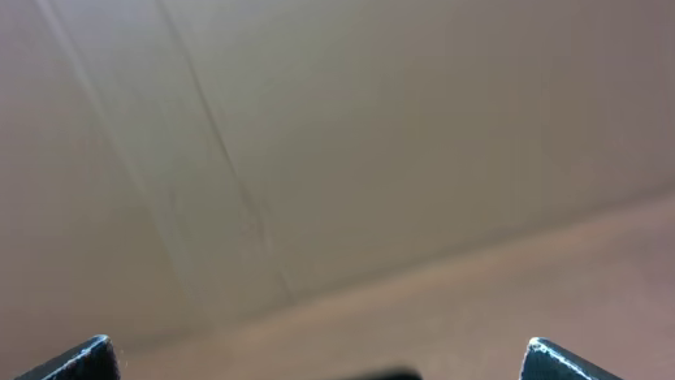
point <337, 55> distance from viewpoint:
0.562 meters
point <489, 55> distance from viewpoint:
0.563 meters
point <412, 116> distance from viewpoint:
0.585 meters
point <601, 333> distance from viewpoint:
0.371 meters
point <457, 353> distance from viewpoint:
0.409 meters
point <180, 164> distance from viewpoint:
0.604 meters
